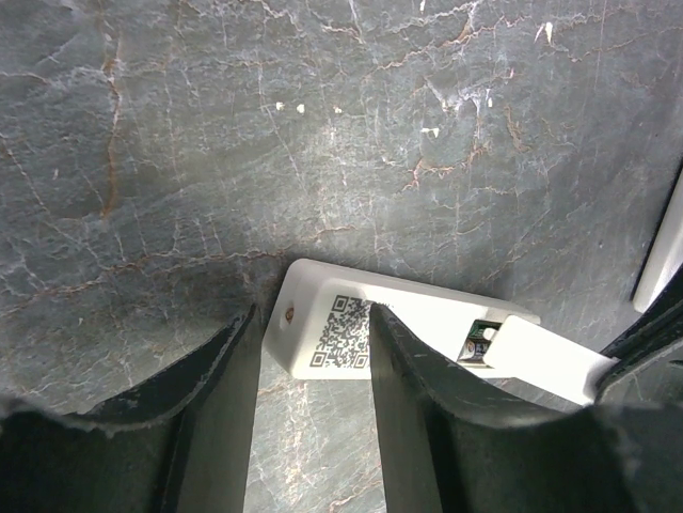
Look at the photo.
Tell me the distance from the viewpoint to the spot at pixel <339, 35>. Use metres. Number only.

0.136

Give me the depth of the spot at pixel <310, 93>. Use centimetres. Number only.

13.6

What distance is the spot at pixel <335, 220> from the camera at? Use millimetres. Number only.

159

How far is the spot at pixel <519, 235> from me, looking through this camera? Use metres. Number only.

0.236

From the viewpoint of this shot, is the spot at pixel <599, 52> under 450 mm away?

yes

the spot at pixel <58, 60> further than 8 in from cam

no

